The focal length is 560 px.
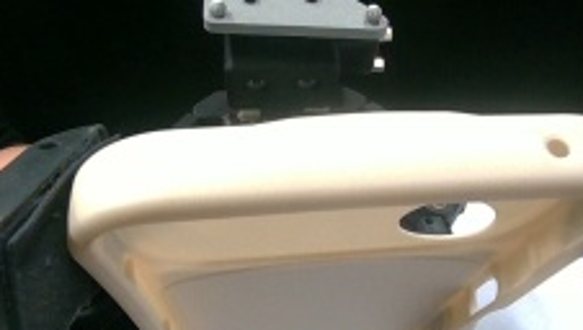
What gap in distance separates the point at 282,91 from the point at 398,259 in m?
0.113

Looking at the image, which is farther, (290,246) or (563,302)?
(563,302)

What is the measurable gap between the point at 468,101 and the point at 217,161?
3.817ft

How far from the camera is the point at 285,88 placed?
20.7cm

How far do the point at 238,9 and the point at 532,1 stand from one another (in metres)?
1.082

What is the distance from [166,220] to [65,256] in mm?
21

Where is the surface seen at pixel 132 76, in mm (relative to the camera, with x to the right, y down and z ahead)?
(-306, -173, 1085)

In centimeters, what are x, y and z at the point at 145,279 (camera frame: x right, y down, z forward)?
(-2.5, 1.9, 9.6)

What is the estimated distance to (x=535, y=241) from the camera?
0.097m

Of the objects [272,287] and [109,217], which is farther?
[272,287]

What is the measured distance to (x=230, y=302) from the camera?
122 mm

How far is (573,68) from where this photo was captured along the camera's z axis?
115.7 centimetres

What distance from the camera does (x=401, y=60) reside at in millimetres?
1125

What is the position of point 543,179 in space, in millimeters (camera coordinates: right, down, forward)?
(34, 2, 75)

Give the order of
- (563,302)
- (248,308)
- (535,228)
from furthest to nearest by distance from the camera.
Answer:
(563,302) → (248,308) → (535,228)

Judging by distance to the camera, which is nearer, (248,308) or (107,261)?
(107,261)

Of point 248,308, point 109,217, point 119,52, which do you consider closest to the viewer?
point 109,217

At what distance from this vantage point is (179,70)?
3.548 ft

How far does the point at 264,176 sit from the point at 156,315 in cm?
4.6

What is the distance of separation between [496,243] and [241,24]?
117 millimetres

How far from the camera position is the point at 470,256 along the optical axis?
109mm

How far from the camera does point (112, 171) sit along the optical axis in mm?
75

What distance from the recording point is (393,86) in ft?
3.749
